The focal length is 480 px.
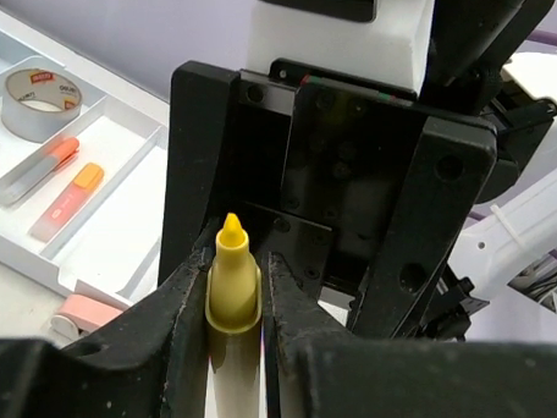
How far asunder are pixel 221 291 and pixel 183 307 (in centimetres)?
1.5

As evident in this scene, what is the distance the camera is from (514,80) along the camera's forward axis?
0.925ft

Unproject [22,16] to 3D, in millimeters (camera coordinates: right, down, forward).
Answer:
(-414, -311, 750)

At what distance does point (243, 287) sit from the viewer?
110 mm

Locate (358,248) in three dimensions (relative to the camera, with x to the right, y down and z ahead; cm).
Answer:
(2.9, 1.4, 17.4)

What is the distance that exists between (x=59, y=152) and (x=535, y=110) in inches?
18.28

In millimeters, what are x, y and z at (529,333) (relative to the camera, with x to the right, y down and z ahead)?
(380, 188, 739)

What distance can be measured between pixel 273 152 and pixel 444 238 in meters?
0.063

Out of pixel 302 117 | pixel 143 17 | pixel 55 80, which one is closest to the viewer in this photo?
pixel 302 117

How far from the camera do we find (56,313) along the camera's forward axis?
39.8 cm

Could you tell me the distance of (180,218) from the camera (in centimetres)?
15.8

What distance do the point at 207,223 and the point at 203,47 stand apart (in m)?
0.622

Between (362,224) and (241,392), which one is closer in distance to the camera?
(241,392)

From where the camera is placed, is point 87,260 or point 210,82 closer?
point 210,82

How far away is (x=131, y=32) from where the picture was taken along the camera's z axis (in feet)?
2.401

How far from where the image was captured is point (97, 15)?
28.65 inches

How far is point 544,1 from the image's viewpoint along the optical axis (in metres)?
0.211

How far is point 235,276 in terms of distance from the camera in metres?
0.109

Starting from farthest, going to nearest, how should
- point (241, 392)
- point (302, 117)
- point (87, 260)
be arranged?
point (87, 260) → point (302, 117) → point (241, 392)

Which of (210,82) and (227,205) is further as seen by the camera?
(227,205)

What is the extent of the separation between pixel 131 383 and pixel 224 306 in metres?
0.060

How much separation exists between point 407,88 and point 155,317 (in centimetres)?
10.4

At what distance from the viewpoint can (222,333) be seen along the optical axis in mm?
112
